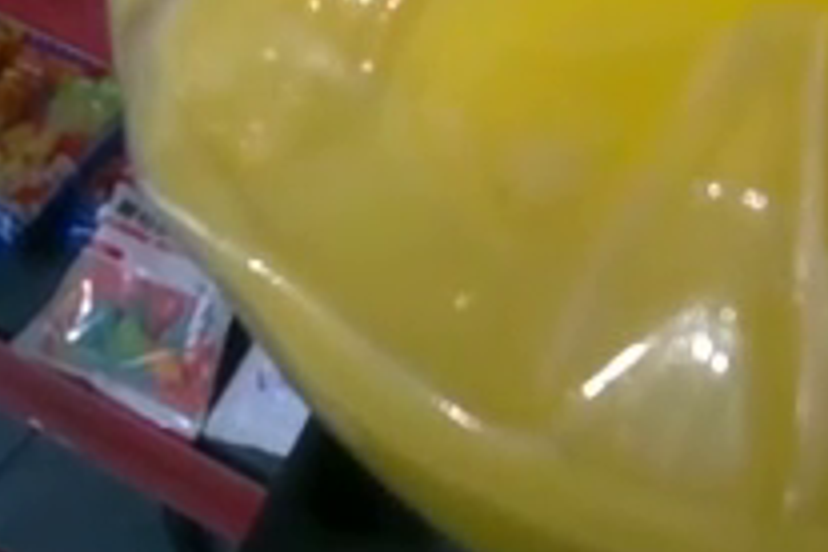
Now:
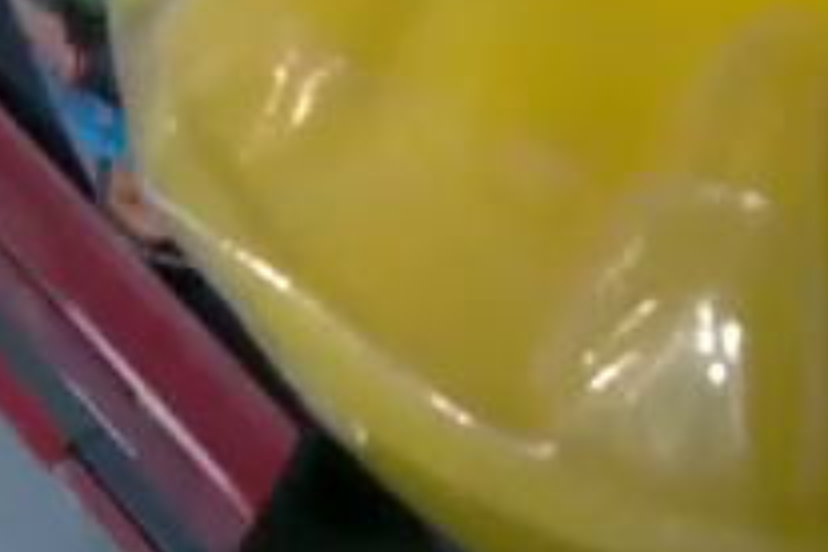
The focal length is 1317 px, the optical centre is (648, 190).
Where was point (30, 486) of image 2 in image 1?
out of view
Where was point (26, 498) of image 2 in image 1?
out of view
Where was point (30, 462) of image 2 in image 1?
out of view
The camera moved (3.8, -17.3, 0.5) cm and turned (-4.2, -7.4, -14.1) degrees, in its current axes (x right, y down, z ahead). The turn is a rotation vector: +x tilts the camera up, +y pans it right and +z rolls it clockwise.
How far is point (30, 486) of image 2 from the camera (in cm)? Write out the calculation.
Same point in image 1: out of view, so can't triangulate
Depth by eye: about 122.4 cm
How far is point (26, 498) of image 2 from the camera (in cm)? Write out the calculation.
Same point in image 1: out of view, so can't triangulate
Depth by eye: about 121.9 cm
